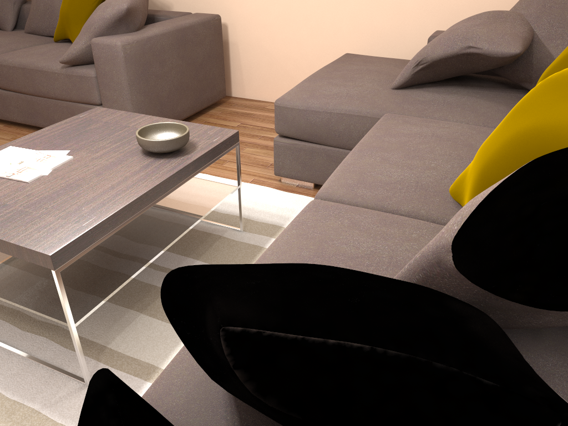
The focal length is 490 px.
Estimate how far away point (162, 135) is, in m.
2.042
